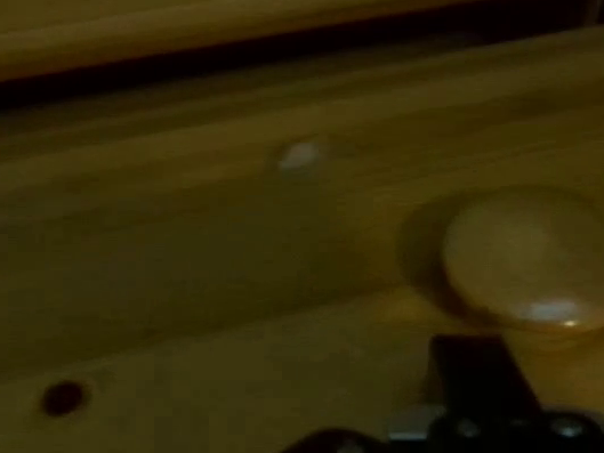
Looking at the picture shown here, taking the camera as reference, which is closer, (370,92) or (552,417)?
(552,417)

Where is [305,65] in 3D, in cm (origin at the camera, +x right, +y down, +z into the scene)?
(0.2, -10.2, 54.2)

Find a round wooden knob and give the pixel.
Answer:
(541,258)

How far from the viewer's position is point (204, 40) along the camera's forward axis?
1.685 ft

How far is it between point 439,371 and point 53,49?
15.84 inches

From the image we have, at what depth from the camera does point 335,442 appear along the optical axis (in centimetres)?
11.8

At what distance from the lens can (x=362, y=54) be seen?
550 mm

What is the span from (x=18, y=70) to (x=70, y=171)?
88mm

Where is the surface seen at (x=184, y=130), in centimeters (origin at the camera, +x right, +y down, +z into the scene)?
(-6.5, -5.3, 47.0)

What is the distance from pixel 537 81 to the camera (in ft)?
1.617

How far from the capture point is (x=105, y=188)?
0.436 metres

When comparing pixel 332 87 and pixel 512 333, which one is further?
pixel 332 87

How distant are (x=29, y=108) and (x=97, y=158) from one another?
0.264ft

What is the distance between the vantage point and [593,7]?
58.4 centimetres

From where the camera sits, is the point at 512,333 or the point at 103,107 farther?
the point at 103,107

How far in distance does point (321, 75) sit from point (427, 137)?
10.3 centimetres

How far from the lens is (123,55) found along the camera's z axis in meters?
0.502

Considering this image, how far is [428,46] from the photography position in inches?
22.03
